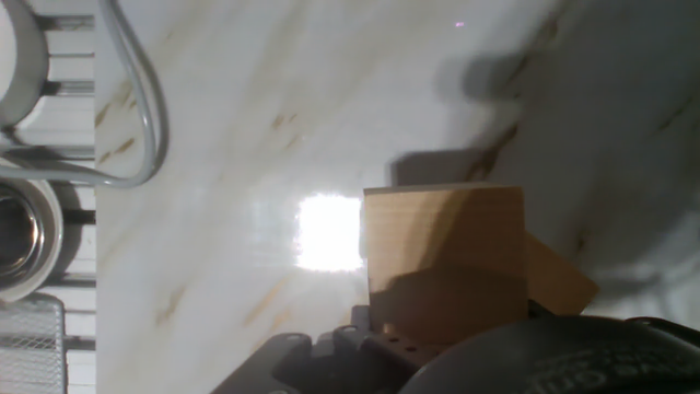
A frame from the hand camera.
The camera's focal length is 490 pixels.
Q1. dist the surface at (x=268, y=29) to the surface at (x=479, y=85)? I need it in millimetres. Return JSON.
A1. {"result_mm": 147}

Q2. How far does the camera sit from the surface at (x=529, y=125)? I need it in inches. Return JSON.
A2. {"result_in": 12.8}

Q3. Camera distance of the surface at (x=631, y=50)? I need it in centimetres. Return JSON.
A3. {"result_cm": 32.0}

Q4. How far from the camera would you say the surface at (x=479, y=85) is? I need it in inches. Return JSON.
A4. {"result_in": 12.9}

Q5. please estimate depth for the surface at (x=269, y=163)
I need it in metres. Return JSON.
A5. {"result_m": 0.340}

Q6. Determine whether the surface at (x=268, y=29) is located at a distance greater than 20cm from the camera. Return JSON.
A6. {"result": true}

